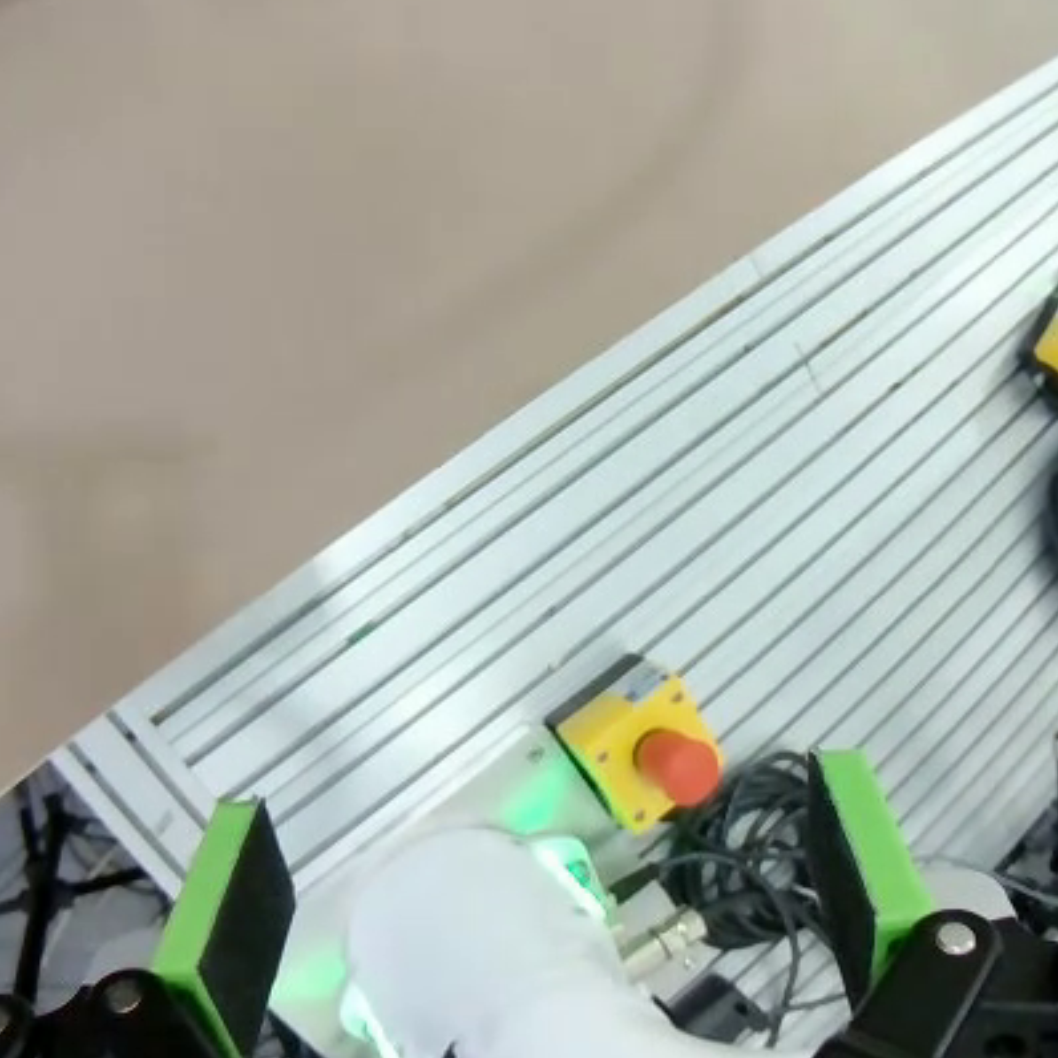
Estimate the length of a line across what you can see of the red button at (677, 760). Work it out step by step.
Real size ≈ 5.1 cm
Endpoints: (647, 733), (713, 792)
Size in the image = √((713 − 647)² + (792 − 733)²) = 89 px
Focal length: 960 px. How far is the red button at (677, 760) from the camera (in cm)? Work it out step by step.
Depth = focal length × real size ÷ size in the image = 960 × 5.1 ÷ 89 = 55.0 cm
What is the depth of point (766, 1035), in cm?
67.6
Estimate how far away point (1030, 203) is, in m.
0.717
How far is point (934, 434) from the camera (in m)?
0.693
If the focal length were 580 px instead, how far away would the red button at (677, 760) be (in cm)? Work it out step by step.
Depth = focal length × real size ÷ size in the image = 580 × 5.1 ÷ 89 = 33.2 cm
